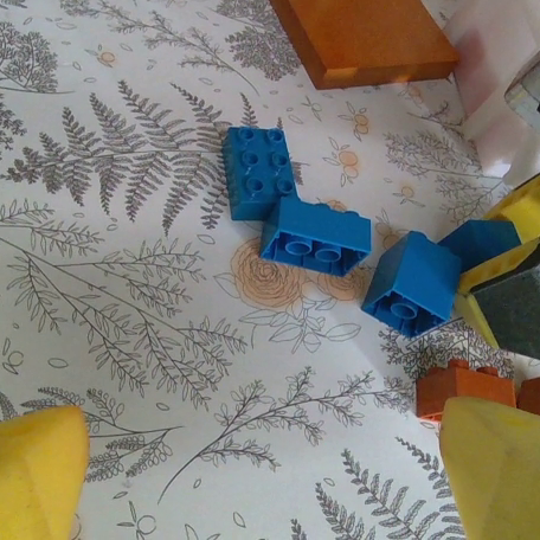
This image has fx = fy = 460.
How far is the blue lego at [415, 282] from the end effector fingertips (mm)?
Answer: 151 mm
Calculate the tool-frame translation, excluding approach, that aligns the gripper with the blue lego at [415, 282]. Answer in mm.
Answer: right: 75 mm and down: 37 mm
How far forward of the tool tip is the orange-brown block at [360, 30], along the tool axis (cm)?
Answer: 28.9 cm
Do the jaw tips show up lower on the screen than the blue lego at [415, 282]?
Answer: yes
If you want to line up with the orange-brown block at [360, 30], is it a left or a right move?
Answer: right
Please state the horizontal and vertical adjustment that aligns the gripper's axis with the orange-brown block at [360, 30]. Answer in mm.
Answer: right: 71 mm and up: 74 mm
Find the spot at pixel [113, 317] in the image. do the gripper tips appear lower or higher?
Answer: lower
